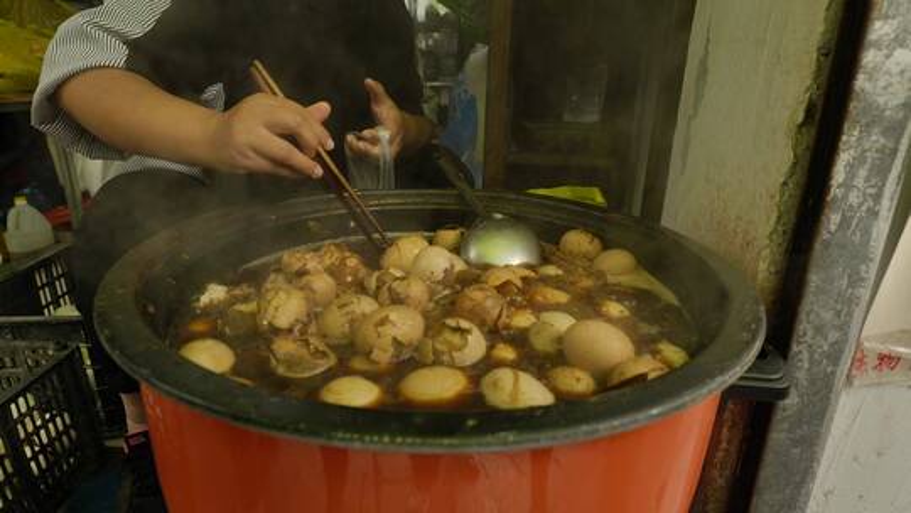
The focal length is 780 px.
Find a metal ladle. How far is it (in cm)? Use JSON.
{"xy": [491, 226], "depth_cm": 78.2}
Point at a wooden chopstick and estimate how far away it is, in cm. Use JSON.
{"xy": [333, 171], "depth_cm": 72.5}
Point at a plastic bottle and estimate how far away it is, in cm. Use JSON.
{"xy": [27, 228], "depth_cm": 140.7}
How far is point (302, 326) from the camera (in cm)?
65.2
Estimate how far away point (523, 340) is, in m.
0.647
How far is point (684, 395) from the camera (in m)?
0.491
